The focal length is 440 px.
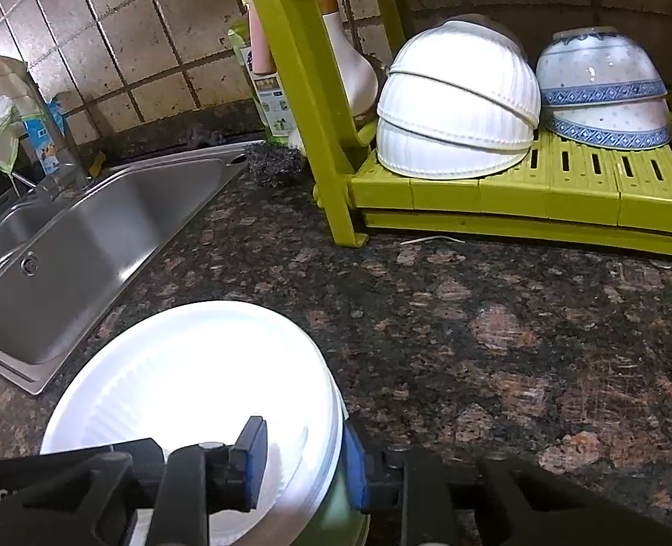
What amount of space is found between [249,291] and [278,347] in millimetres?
189

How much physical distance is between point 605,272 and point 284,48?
260 mm

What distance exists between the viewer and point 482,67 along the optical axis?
26.7 centimetres

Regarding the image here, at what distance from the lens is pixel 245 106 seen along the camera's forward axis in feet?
2.164

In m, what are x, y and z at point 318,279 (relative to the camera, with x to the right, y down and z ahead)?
(-0.013, 0.005, 0.344)

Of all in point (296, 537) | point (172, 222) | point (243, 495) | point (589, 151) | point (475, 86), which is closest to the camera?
point (243, 495)

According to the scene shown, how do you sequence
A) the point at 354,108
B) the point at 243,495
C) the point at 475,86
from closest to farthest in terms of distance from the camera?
the point at 243,495, the point at 475,86, the point at 354,108

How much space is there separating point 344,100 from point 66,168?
64.5 centimetres

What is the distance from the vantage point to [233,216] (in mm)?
467

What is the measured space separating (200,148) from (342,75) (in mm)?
392

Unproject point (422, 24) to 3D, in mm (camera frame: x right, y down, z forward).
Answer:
(109, -307, 484)

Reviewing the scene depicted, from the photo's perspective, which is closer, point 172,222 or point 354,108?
point 354,108

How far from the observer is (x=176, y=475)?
0.250 ft

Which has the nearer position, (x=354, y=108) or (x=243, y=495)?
(x=243, y=495)

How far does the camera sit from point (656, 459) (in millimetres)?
166

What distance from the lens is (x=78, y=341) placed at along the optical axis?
364 millimetres

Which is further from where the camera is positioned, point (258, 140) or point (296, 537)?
point (258, 140)

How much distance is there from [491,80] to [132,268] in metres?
0.759

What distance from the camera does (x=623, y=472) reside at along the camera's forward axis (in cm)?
16.8

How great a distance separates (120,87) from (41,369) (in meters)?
0.602

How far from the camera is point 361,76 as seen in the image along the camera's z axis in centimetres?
38.8

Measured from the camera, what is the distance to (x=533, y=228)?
0.967 feet

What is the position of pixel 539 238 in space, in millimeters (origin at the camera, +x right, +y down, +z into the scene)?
(145, -27, 298)
